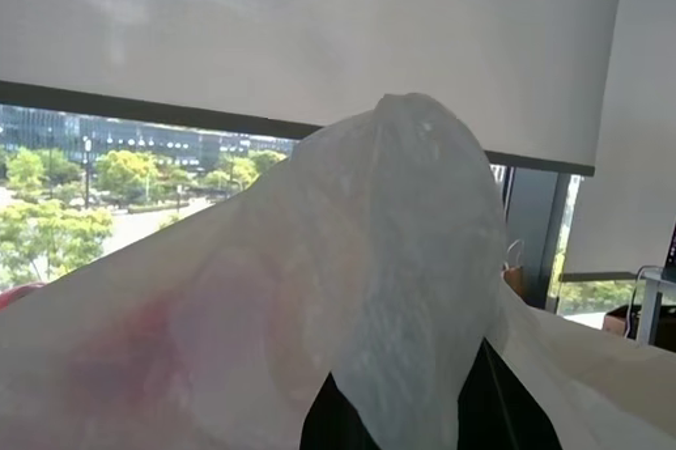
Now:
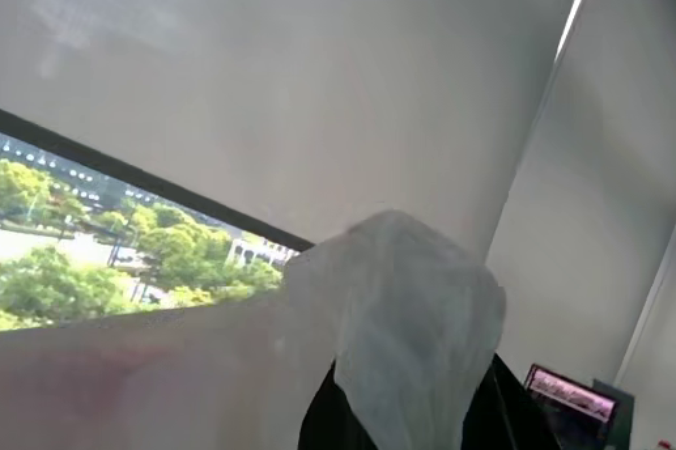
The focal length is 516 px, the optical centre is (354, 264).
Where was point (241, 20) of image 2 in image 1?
out of view
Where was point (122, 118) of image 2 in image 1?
[196, 76]
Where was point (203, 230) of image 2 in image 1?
hidden
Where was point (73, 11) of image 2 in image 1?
out of view
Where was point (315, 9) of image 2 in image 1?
out of view
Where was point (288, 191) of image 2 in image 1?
[373, 98]
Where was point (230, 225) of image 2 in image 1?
hidden
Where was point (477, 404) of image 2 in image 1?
on the gripper
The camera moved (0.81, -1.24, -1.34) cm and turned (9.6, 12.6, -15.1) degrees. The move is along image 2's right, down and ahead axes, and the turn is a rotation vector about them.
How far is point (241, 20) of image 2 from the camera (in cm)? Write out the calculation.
Same point in image 1: out of view, so can't triangulate
Depth by eye ~ 83.1 cm
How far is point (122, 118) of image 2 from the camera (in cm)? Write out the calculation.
Same point in image 1: (196, 76)
Lens distortion: small
Corrected for the turn = (196, 76) rotated by (-9.6, -12.6, 15.1) degrees = (122, 107)
Parallax in y = 107 - 118 = -11 px
Pixels from centre = 107 - 264 = -157 px
Depth = (focal length * move down - pixels from centre * move ahead) / parallax = (516 * (-1.24) - (-157) * (-1.34)) / (-11) = (-639.84 - 210.38) / (-11) = -850.22 / (-11) = 77.3 cm
